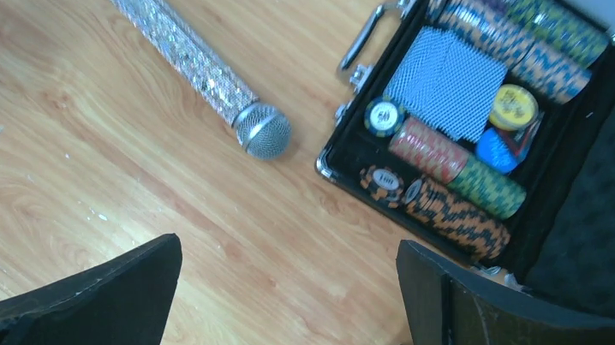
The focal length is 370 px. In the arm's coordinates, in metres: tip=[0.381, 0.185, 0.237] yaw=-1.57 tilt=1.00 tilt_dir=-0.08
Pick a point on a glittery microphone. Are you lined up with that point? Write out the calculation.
Glittery microphone: pixel (261, 125)
Going straight down, the gripper lands at: (272, 244)
Offset right in the picture ≈ -0.011 m
Offset up in the picture ≈ 0.105 m
Picture right, in the arm's axes = (cos(yaw), sin(yaw)) = (cos(-1.57), sin(-1.57)) = (0.001, -1.000)
Picture up, in the arm's axes = (-sin(yaw), cos(yaw)) = (1.000, 0.001)
Move = offset right × picture right + offset up × picture up = -0.011 × (0.001, -1.000) + 0.105 × (1.000, 0.001) = (0.105, 0.011) m
New position = tip + move = (0.381, 0.185) + (0.105, 0.011) = (0.486, 0.196) m
Length of the move = √(0.105² + 0.011²) = 0.106 m
Lined up (within 0.02 m)? 0.106 ≥ 0.02, so no
